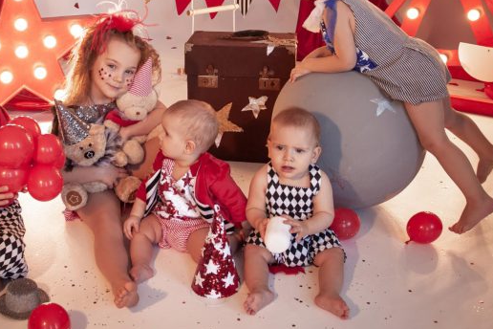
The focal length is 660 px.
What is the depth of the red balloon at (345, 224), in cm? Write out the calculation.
Opposite edges: (345, 207), (345, 240)
Physical size ≈ 11.6 cm
Apparent size = 240 - 207 = 33 px
Distance = focal length · physical size / apparent size = 660 · 11.6 / 33 = 232.0 cm
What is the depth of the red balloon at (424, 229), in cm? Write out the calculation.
Opposite edges: (406, 227), (443, 227)
Physical size ≈ 12.8 cm
Apparent size = 443 - 406 = 37 px
Distance = focal length · physical size / apparent size = 660 · 12.8 / 37 = 228.3 cm
